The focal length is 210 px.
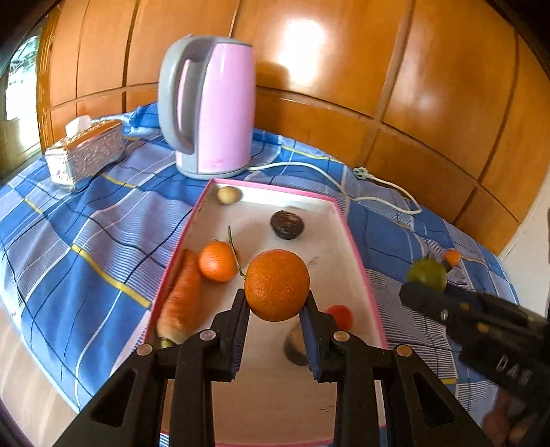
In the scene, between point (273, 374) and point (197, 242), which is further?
point (197, 242)

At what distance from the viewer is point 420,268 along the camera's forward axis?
11.6cm

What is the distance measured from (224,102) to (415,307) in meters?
0.330

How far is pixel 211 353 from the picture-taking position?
0.070 metres

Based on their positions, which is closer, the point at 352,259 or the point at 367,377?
the point at 367,377

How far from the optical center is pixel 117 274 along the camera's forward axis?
0.561ft

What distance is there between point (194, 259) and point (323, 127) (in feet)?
1.411

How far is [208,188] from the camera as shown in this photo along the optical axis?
10.72 inches

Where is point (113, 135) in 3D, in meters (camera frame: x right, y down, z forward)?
(-0.333, -0.216, 0.306)

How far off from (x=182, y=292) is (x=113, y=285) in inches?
3.38

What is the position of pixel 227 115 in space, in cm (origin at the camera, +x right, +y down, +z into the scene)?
(-6.9, -18.8, 27.5)

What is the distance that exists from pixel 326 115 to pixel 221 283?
1.447 ft

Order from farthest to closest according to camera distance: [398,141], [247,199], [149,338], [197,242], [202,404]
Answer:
[398,141], [247,199], [197,242], [149,338], [202,404]

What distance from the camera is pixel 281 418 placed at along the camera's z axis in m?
0.115

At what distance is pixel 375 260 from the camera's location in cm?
28.0

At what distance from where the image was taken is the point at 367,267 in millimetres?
263

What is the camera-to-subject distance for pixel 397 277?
0.265 meters
